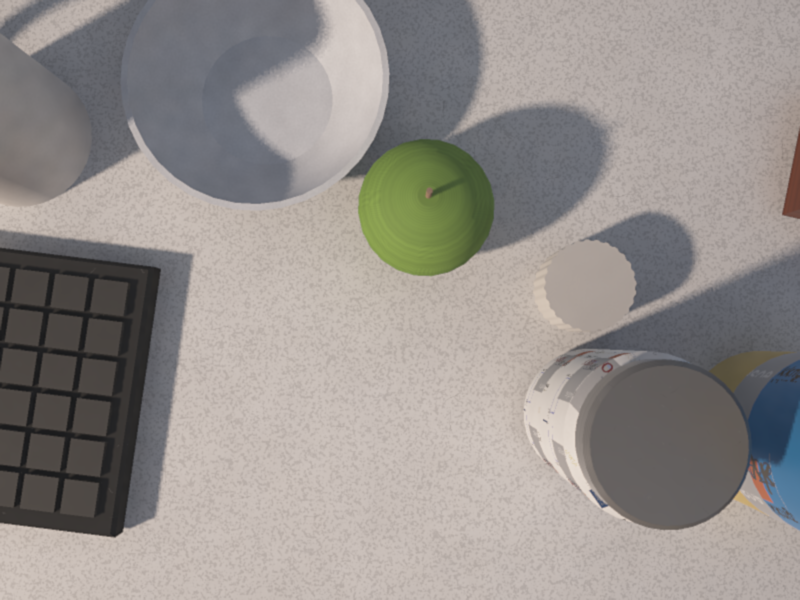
What is the direct line distance between the cap at pixel (585, 287) and the jar at pixel (640, 434)?
Roughly 10.1 centimeters in a straight line.
How far does the bowl at pixel (254, 95) lie from the point of view of this shot?
I'd say 36.0 centimeters.
Can you tell how far the jar at pixel (640, 434) is from the camera?
Somewhere near 24.5 centimeters.
Camera-to-cap at pixel (585, 287) range?
33.1 centimeters or so.
Are the camera and the point at (414, 168) less than 22 centimeters apart? Write 1 for yes and 0 for no.
0
Checking: how far is the point at (572, 210) from my camera right now?
Roughly 36.1 centimeters from the viewpoint.
Guess how far the point at (405, 201) is from the lens.
The point at (405, 201) sits about 30.4 centimeters away.
Depth reading at the point at (526, 397)?
Around 34.7 centimeters.
